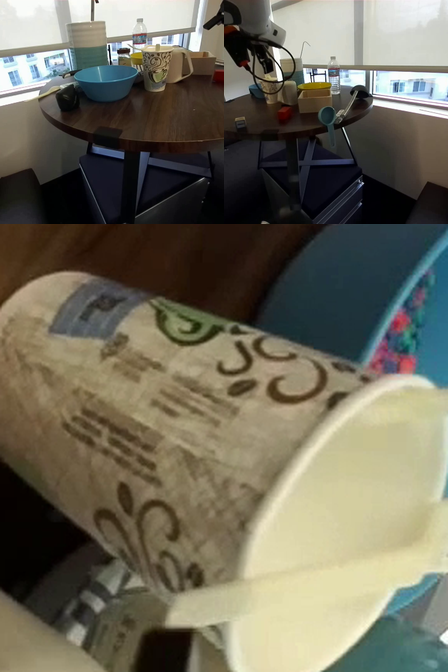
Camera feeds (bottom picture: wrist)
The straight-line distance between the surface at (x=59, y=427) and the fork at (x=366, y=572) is 9.0 centimeters.
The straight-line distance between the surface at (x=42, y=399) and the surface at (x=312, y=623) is 9.3 centimeters.
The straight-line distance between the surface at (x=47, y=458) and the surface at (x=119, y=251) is 8.1 centimeters.
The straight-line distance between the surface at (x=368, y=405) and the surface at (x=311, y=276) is 14.6 centimeters.
